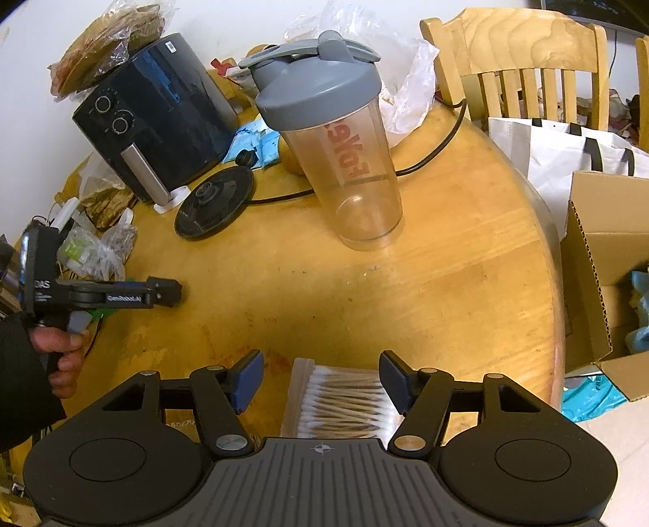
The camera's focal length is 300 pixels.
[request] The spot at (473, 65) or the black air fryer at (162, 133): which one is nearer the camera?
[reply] spot at (473, 65)
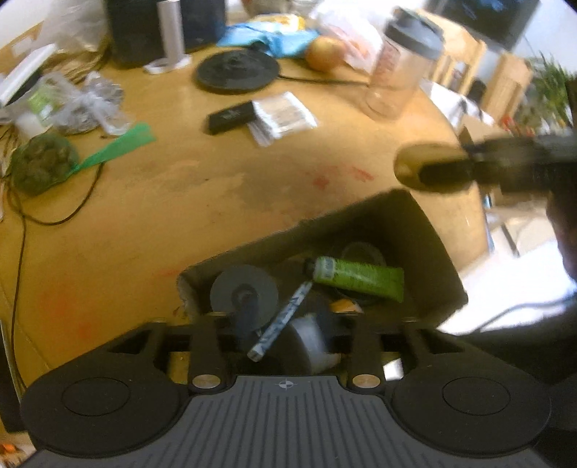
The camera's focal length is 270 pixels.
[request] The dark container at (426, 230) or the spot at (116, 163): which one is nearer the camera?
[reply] dark container at (426, 230)
